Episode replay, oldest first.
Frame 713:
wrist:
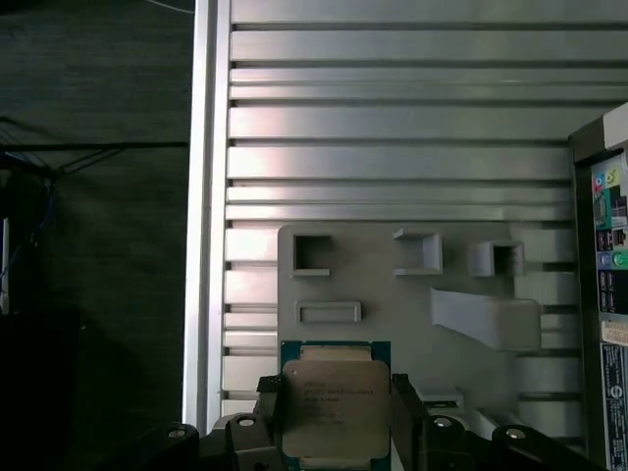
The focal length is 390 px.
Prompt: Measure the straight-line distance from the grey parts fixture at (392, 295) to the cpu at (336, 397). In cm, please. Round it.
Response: 22

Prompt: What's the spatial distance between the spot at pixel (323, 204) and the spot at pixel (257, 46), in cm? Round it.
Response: 17

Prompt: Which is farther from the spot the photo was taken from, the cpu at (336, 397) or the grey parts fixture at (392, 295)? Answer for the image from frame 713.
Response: grey parts fixture

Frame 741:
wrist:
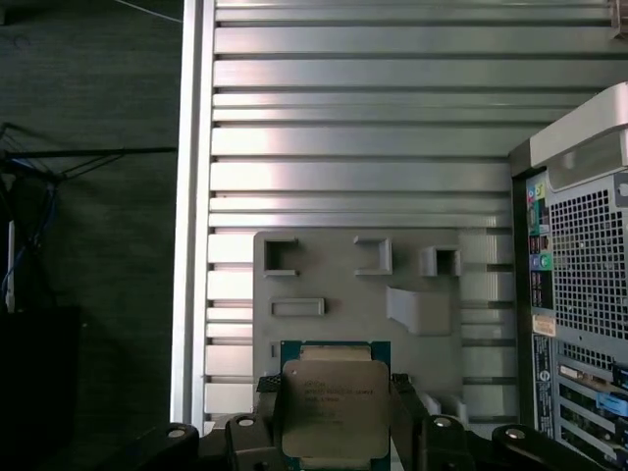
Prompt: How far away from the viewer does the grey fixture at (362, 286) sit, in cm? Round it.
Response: 41

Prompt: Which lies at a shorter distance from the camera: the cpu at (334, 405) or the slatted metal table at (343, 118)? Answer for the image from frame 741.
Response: cpu

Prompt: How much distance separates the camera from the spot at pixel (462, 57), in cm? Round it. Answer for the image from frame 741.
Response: 44

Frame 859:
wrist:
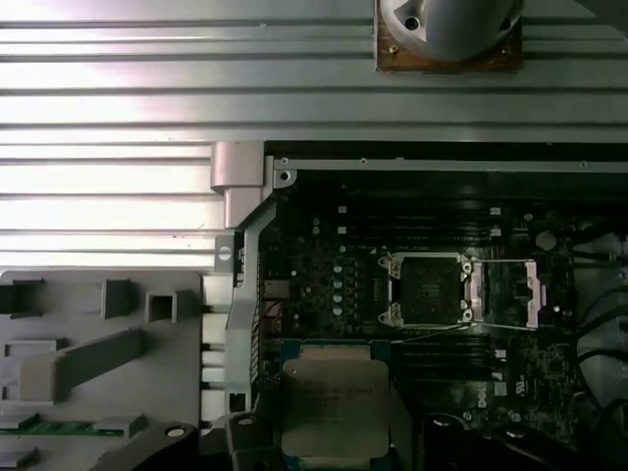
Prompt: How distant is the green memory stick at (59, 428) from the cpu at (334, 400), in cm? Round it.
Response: 37

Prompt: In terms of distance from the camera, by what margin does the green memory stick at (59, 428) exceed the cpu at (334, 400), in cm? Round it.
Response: 23

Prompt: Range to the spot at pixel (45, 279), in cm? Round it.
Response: 41

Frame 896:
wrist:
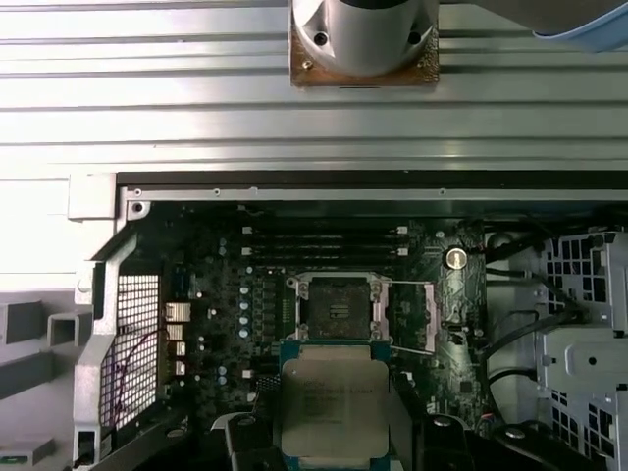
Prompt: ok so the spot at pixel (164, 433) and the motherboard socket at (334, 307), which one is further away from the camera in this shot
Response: motherboard socket at (334, 307)

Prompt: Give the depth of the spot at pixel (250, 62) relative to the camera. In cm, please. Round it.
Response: 43

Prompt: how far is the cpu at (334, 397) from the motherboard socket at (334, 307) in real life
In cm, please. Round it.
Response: 23

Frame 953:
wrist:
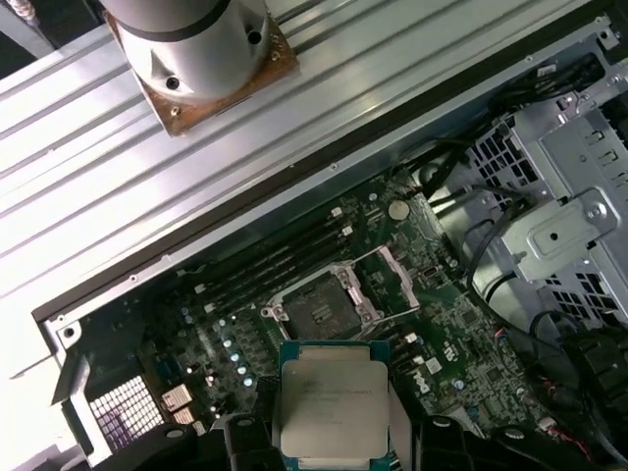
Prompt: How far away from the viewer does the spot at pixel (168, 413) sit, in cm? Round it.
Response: 34

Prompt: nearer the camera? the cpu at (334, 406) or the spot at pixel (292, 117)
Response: cpu at (334, 406)

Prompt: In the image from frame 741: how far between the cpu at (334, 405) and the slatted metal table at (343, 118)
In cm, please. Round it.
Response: 35

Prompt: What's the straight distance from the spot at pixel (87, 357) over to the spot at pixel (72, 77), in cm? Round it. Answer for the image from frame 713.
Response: 93

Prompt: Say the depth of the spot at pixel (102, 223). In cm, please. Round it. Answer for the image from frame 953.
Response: 41

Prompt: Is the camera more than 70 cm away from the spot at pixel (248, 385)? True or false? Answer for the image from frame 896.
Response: False

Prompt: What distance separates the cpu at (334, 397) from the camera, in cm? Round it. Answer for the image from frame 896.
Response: 15

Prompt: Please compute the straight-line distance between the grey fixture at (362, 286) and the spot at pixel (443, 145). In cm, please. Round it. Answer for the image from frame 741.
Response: 18

